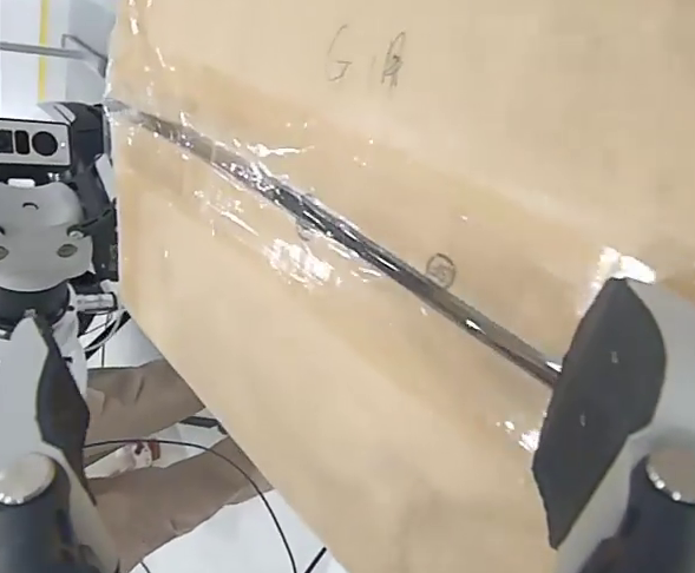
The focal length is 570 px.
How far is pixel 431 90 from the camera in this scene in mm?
153

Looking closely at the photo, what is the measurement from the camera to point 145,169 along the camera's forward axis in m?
0.288

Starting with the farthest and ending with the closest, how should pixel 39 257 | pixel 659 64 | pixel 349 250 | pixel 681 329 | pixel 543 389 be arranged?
1. pixel 39 257
2. pixel 349 250
3. pixel 543 389
4. pixel 659 64
5. pixel 681 329

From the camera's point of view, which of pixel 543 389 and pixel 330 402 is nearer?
pixel 543 389

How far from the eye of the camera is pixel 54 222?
1.238 feet

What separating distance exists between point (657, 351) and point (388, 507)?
13.2cm

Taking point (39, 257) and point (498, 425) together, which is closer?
point (498, 425)

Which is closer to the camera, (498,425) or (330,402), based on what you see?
(498,425)

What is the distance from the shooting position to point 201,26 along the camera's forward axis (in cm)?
23.2

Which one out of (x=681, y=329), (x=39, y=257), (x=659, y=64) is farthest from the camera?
(x=39, y=257)

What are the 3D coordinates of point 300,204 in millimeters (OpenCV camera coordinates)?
(-17, -27, 201)

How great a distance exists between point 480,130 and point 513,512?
0.101m

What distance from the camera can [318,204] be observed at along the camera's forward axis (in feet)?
0.634

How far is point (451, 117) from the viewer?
14.9cm

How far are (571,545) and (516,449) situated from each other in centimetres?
7.8

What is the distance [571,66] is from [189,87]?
0.573ft

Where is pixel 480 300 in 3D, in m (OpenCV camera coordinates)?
(0.035, 0.005, 0.151)

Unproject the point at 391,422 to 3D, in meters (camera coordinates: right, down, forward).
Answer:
(0.014, 0.045, 0.185)

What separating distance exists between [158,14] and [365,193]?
6.17 inches

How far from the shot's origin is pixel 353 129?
17.6 cm

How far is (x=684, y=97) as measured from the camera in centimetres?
10.8

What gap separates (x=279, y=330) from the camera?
0.732ft
